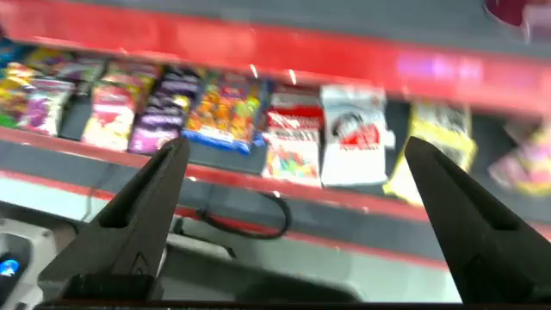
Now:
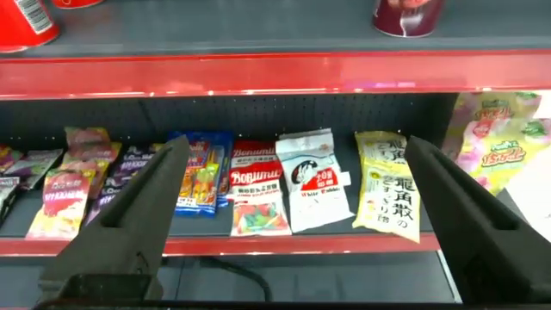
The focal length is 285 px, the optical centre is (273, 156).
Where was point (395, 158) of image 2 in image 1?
[450, 123]
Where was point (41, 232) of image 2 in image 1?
[94, 139]
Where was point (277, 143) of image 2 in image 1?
[324, 86]
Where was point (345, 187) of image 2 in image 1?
[386, 147]
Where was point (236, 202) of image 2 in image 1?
[271, 144]
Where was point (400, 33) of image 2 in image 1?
[517, 23]
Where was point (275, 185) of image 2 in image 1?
[313, 133]
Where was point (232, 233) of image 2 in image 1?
[264, 173]
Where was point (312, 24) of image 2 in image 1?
out of view
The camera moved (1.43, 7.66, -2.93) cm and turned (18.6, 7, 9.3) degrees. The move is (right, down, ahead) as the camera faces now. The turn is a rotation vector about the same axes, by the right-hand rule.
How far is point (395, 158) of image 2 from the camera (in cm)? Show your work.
Match in image 1: (450, 123)
Lens distortion: small
With the camera's turn undone = (450, 123) rotated by (-18.6, -7, -9.3) degrees = (405, 191)
Shift in y = 191 - 158 = 33 px
Pixels from centre = 191 - 156 = 35 px
Depth = (focal length * move down - pixels from centre * move ahead) / shift = (285 * 7.66 - 35 * (-2.93)) / 33 = (2183.1 - (-102.55)) / 33 = 2285.65 / 33 = 69.3 cm
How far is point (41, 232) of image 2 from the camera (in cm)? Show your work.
Match in image 1: (94, 139)
Lens distortion: small
With the camera's turn undone = (94, 139) rotated by (-18.6, -7, -9.3) degrees = (37, 274)
Shift in y = 274 - 232 = 42 px
Pixels from centre = 274 - 156 = 118 px
Depth = (focal length * move down - pixels from centre * move ahead) / shift = (285 * 7.66 - 118 * (-2.93)) / 42 = (2183.1 - (-345.74)) / 42 = 2528.84 / 42 = 60.2 cm
